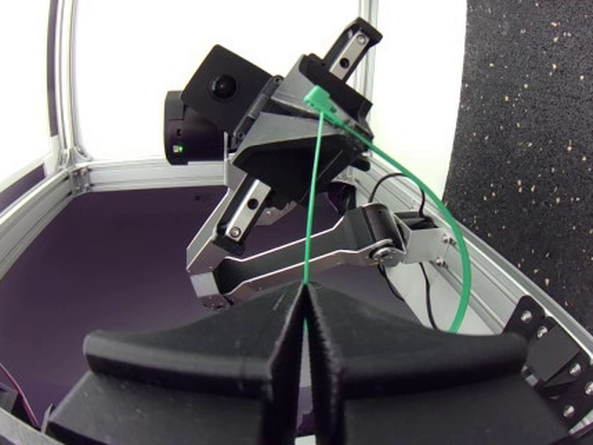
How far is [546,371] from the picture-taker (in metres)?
0.193

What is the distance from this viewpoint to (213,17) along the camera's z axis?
59.8cm

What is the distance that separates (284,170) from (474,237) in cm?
34.4

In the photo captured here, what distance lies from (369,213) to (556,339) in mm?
294

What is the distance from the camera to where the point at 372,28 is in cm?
15.9

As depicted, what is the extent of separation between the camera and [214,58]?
16.9 cm

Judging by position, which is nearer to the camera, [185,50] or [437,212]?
[437,212]

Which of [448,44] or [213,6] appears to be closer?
[448,44]

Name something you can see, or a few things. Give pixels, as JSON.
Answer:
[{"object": "tie", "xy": [313, 192]}]

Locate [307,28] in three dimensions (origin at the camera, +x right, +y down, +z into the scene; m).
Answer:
(0.023, -0.461, 0.646)

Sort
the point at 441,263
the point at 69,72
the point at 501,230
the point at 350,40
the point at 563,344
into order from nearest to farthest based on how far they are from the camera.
the point at 350,40 → the point at 563,344 → the point at 501,230 → the point at 441,263 → the point at 69,72

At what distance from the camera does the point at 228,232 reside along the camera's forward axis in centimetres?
18.2

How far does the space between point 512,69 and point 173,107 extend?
0.373m

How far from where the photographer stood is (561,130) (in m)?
0.229

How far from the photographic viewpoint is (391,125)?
24.78 inches

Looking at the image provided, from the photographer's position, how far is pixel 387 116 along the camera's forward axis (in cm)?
64.3

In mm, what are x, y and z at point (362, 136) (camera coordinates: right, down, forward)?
(22, -29, 100)

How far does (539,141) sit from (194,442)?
1.253 feet
